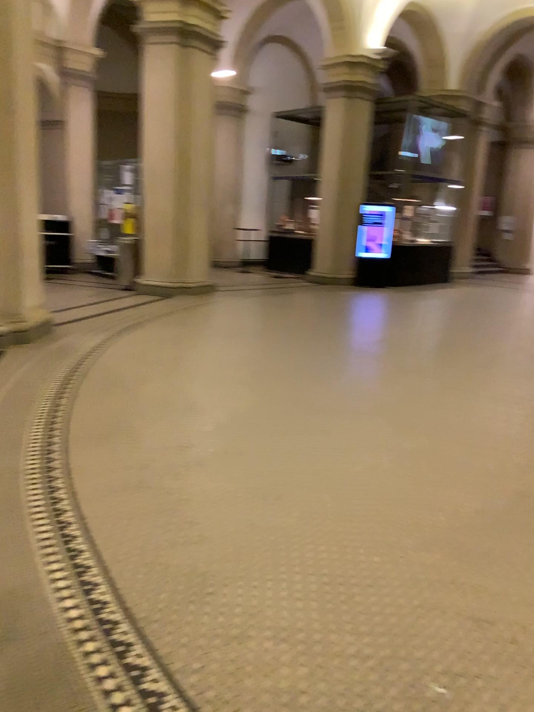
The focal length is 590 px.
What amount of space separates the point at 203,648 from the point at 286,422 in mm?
2231

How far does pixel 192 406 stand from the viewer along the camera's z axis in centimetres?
428

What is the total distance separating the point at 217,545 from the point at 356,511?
74 cm

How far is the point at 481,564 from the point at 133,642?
1.44 metres

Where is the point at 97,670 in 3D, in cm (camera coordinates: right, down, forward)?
(-51, 98, 179)

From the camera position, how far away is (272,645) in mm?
1950

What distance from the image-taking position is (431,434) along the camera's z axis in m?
4.00

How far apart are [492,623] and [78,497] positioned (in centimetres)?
188

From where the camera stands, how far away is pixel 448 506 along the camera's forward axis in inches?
117

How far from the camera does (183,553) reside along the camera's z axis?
8.03 ft

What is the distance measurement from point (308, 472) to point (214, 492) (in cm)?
58

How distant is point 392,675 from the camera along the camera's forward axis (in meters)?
1.85

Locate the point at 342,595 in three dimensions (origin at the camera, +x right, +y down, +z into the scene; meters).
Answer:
(0.29, 0.93, 2.23)

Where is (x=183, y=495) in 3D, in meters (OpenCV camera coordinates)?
(-0.41, 0.74, 2.95)

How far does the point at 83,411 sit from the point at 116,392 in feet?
1.53

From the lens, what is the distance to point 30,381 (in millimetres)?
4570

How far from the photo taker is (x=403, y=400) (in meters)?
4.69

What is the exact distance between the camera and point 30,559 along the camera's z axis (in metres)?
2.36
